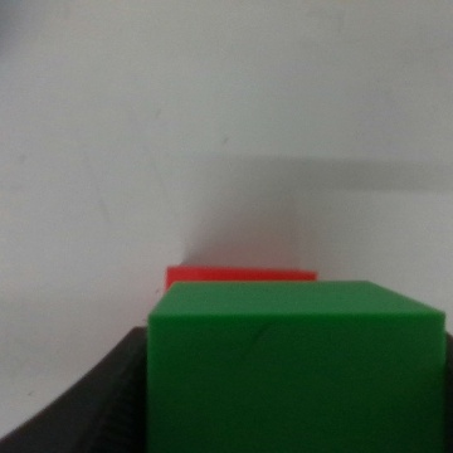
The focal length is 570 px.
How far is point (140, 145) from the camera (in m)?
0.236
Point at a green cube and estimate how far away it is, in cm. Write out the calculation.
Location: (297, 365)
Edges: (149, 367), (443, 367)
Size in the image = 443 - 149 = 294 px
Real size ≈ 5.2 cm
Depth = focal length · real size / size in the image = 570 · 5.2 / 294 = 10.1 cm
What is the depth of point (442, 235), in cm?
24.1
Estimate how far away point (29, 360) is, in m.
0.230
